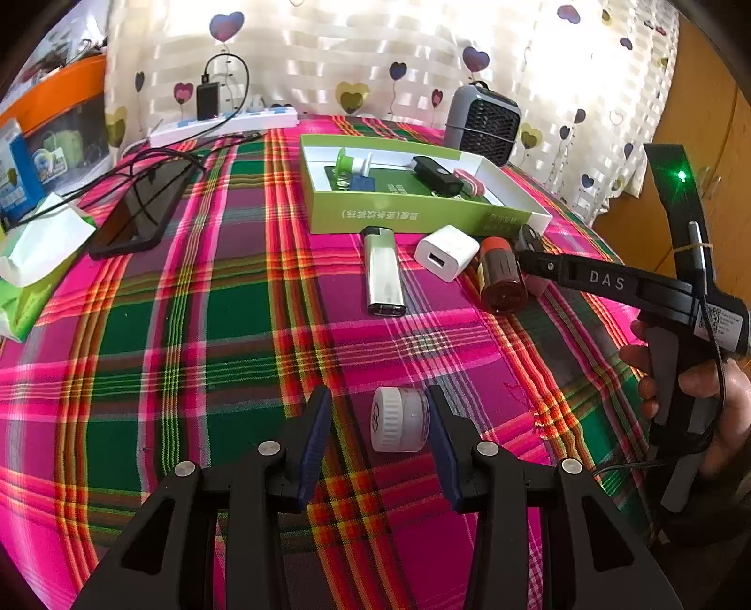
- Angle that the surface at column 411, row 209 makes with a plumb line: 0 deg
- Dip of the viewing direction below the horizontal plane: 47 deg
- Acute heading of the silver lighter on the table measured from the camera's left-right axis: 85 deg
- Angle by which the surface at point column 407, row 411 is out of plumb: 79 deg
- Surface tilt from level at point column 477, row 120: 83 deg
